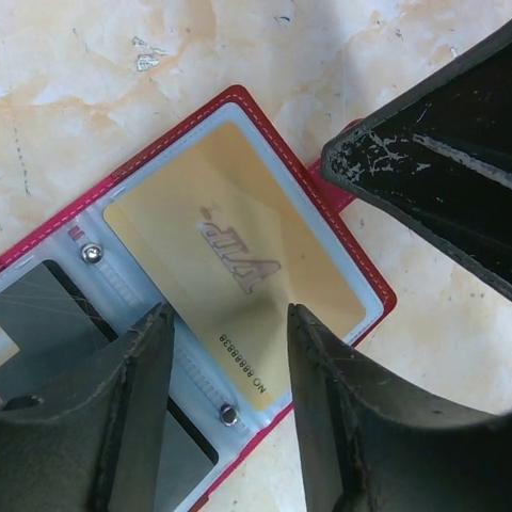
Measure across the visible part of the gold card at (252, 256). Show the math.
Real size ≈ 5.5 cm
Endpoints: (179, 313), (301, 218)
Size in the image = √((301 − 179)² + (313 − 218)²) = 155 px
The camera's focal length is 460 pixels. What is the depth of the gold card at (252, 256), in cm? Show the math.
Depth = focal length × real size ÷ size in the image = 460 × 5.5 ÷ 155 = 16.3 cm
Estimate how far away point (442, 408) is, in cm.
7.2
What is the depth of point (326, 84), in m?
0.182
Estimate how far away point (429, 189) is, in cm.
12.3
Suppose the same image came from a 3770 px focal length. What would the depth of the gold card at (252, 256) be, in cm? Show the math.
Depth = focal length × real size ÷ size in the image = 3770 × 5.5 ÷ 155 = 133.8 cm
